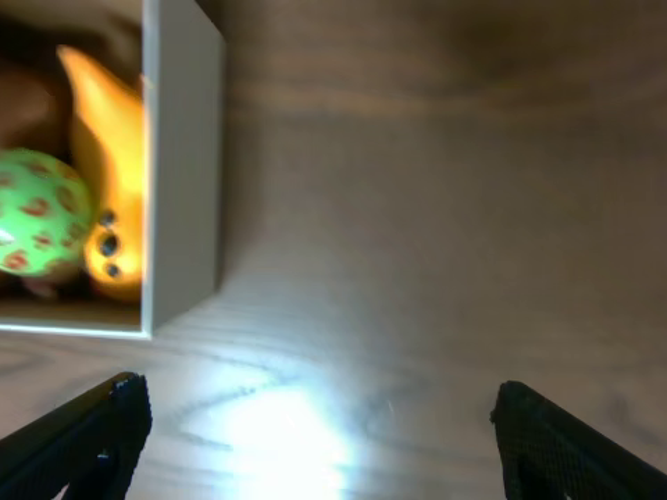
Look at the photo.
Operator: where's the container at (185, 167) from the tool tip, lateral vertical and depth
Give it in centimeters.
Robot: Looks like 7.6cm to the left, 0.7cm up and 17.7cm forward.
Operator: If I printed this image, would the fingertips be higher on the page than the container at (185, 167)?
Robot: No.
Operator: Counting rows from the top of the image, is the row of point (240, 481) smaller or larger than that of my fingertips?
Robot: The row number is larger for point (240, 481).
